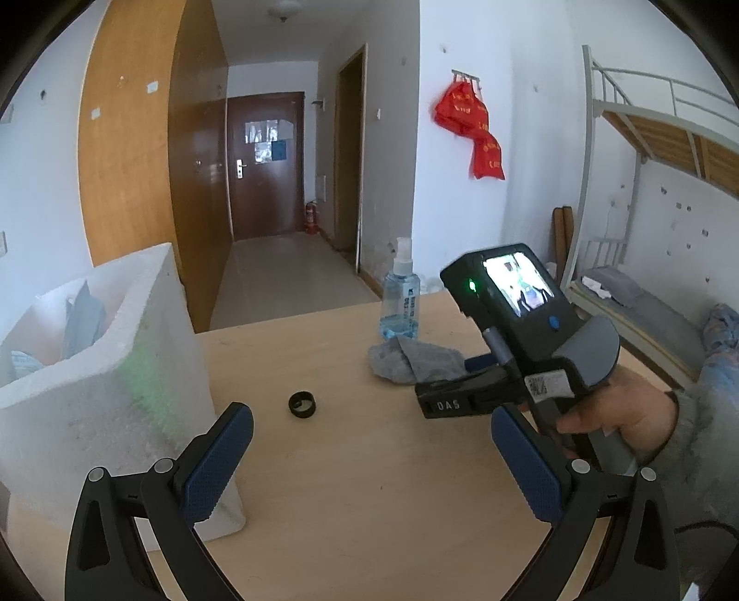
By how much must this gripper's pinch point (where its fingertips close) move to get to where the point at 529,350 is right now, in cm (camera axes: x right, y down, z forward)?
(8.5, -1.9, 0.5)

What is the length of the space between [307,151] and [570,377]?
13.023 feet

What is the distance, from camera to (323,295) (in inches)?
83.87

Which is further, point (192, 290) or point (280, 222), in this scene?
point (280, 222)

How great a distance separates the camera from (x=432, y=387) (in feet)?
0.807

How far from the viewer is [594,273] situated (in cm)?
126.1

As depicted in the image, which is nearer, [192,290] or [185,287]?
[185,287]

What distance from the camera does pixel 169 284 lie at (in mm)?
162

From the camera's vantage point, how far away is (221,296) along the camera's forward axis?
2.079 m

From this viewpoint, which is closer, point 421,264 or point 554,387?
point 554,387

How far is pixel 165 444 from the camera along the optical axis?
0.289 feet

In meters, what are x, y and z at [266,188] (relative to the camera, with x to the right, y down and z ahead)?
(-1.373, -1.756, 3.281)

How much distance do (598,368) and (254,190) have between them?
3.940 meters

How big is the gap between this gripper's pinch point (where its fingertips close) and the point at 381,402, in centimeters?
14.6

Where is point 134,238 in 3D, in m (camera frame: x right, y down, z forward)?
(-1.213, -0.428, 1.037)

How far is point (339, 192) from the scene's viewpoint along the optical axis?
8.643 ft

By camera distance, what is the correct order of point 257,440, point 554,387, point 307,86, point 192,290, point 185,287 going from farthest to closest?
point 307,86 > point 192,290 > point 185,287 > point 257,440 > point 554,387

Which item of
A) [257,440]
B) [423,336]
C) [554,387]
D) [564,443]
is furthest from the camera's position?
[423,336]

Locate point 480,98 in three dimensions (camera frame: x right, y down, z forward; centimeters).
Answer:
(64.2, -130.9, 118.6)

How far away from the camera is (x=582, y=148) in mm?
1601

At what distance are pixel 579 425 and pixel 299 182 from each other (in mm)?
3956

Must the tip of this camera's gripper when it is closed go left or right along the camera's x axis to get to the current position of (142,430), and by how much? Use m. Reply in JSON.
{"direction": "left", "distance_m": 0.087}

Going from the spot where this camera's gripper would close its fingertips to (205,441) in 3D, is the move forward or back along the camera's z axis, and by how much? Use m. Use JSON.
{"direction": "back", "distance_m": 0.056}

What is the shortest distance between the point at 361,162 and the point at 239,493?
224.4cm

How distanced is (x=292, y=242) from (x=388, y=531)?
3.473 meters

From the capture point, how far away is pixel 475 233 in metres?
1.674

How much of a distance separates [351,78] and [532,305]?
2.907 metres
